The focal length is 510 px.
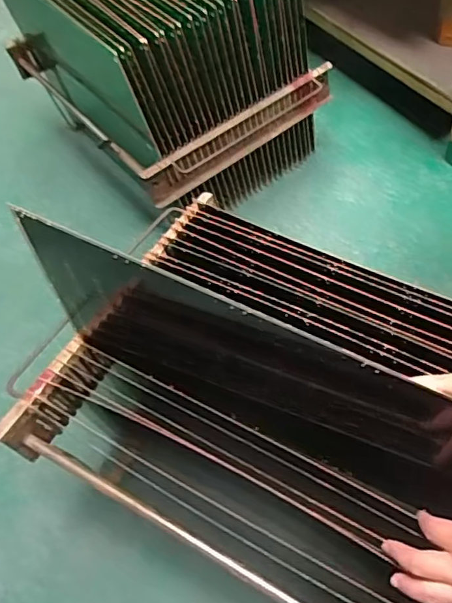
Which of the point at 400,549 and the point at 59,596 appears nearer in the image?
the point at 400,549

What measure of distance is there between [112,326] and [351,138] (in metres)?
0.663

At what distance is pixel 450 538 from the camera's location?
418 millimetres

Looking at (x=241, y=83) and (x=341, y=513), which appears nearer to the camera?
(x=341, y=513)

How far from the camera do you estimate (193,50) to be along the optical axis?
2.421 feet

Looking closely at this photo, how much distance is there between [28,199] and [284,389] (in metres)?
0.749

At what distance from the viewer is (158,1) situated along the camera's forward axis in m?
0.730

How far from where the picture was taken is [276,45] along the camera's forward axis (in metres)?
0.800

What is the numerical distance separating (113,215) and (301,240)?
0.375 metres

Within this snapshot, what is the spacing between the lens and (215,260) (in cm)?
68.0

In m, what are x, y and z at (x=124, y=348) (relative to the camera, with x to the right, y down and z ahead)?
(-0.107, 0.047, 0.640)

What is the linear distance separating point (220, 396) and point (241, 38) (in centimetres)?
53.4

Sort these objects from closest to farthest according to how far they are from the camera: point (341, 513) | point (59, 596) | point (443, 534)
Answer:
point (443, 534) → point (341, 513) → point (59, 596)

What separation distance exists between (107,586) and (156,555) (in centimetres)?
6.5

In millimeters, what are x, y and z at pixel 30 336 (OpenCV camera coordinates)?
(-316, 47, 978)

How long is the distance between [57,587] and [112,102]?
2.506 feet

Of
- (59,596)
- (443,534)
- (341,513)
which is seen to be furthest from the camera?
(59,596)

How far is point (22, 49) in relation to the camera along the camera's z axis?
1072mm

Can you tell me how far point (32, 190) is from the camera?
43.95 inches

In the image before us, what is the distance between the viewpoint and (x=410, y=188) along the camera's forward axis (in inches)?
37.92

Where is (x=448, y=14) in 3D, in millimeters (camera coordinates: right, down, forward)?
(439, -571, 891)

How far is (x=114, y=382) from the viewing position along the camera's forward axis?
0.631 meters
